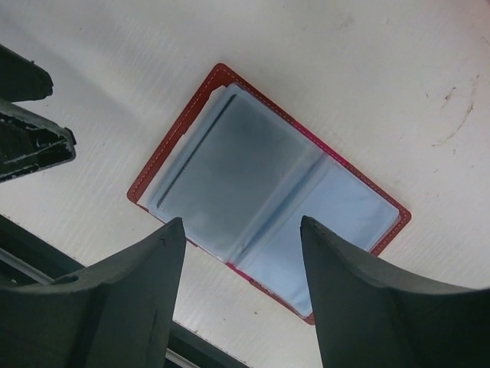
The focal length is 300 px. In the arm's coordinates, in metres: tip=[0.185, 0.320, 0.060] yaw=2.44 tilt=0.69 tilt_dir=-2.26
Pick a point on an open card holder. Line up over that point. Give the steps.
Open card holder: pixel (269, 200)
Going straight down, the gripper lands at: (244, 204)
Error right in the picture ≈ 0.016 m
Error up in the picture ≈ 0.003 m
Picture right, in the arm's axes = (cos(yaw), sin(yaw)) = (cos(2.44), sin(2.44)) = (-0.764, 0.645)
Picture up, in the arm's axes = (-sin(yaw), cos(yaw)) = (-0.645, -0.764)
Move = error right × picture right + error up × picture up = 0.016 × (-0.764, 0.645) + 0.003 × (-0.645, -0.764) = (-0.014, 0.008) m
New position = tip + move = (0.185, 0.320) + (-0.014, 0.008) = (0.171, 0.328) m
Distance to move = √((-0.014)² + 0.008²) = 0.016 m
Already lined up (within 0.02 m)? 0.016 < 0.02, so yes
